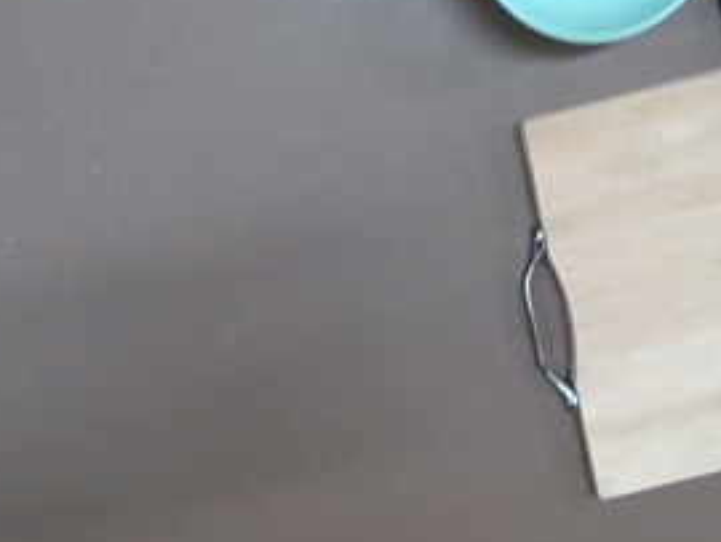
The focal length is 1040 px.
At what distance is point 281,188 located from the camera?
1.959 feet

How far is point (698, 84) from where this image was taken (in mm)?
582

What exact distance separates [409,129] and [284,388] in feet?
0.55

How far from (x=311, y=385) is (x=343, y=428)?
33 millimetres

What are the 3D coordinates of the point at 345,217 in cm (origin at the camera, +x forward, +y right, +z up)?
(60.1, -0.8, 3.0)

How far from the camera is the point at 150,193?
0.60m

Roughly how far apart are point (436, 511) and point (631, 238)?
0.669 feet

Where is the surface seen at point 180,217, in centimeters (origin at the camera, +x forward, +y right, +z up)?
(59.8, -10.2, 2.9)

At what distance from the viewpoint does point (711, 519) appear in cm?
63.9

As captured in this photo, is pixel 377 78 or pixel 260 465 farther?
pixel 260 465

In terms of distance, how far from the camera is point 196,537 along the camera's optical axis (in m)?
0.63

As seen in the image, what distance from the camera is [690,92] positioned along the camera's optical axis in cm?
58.3

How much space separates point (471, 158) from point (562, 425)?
0.17 metres

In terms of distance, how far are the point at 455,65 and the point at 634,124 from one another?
0.10 m

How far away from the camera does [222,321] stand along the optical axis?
61.0 cm

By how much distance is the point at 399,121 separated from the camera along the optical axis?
1.945 ft

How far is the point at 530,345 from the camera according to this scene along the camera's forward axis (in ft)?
2.02

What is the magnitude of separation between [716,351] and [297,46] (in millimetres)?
302

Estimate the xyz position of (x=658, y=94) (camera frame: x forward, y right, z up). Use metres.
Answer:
(0.583, 0.166, 0.097)

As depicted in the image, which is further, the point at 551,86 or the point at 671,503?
the point at 671,503
